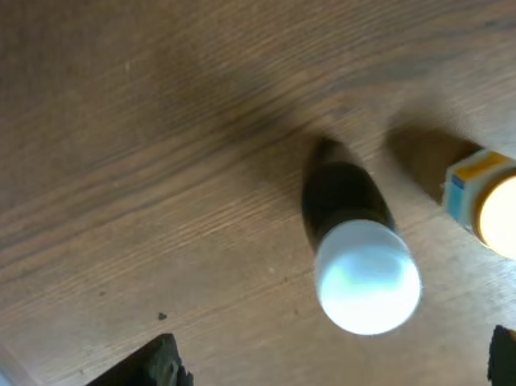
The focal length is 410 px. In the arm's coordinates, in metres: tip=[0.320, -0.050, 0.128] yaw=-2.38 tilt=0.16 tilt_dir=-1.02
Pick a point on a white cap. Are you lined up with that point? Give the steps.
White cap: at (368, 282)
Where the gripper would land: (315, 304)
Gap right in the picture ≈ 0.015 m
Gap up in the picture ≈ 0.007 m
Picture right, in the arm's axes = (cos(yaw), sin(yaw)) = (cos(-2.38), sin(-2.38)) = (-0.724, -0.690)
Picture up, in the arm's axes = (-sin(yaw), cos(yaw)) = (0.690, -0.724)
Move = gap right × picture right + gap up × picture up = 0.015 × (-0.724, -0.690) + 0.007 × (0.690, -0.724) = (-0.006, -0.015) m
Target = tip + move = (0.320, -0.050) + (-0.006, -0.015) = (0.314, -0.065) m
Length of the move = √((-0.006)² + (-0.015)²) = 0.016 m
Lined up (within 0.02 m)? 0.016 < 0.02, so yes
